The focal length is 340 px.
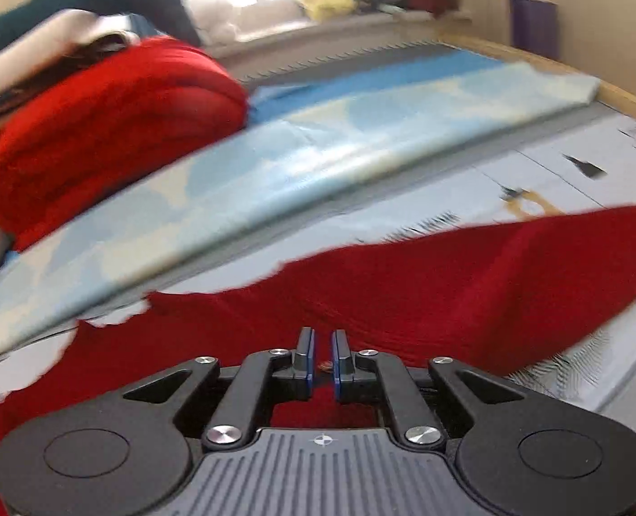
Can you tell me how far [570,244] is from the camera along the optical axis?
26.8cm

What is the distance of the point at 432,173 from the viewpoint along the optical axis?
0.409 m

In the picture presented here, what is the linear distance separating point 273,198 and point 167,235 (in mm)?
147

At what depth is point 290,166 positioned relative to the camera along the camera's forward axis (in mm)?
472

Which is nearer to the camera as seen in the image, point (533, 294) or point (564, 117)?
point (533, 294)

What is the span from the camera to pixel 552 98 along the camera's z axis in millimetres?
529

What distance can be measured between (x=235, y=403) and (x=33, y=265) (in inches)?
25.17

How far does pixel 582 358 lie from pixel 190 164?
58.9 centimetres

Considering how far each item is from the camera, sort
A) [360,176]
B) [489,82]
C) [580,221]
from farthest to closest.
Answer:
[489,82]
[360,176]
[580,221]

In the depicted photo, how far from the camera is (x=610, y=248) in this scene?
25.8 centimetres

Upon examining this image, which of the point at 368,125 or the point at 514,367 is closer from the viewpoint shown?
the point at 514,367

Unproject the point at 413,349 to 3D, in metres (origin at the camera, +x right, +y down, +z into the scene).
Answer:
(0.067, 0.065, 0.228)

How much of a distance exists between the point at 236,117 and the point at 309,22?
0.646 m

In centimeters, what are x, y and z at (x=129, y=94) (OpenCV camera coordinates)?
(-29.9, -25.9, 43.0)

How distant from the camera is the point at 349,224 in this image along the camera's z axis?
366mm

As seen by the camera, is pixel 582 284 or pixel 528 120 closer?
pixel 582 284

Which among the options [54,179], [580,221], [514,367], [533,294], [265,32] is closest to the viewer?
[514,367]

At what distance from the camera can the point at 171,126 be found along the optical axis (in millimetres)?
508

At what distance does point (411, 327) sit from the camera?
0.244 m

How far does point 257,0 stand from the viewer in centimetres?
142.0

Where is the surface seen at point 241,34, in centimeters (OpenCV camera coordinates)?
(-25.7, -74.5, 92.5)

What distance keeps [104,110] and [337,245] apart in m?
0.435

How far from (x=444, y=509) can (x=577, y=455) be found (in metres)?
0.029
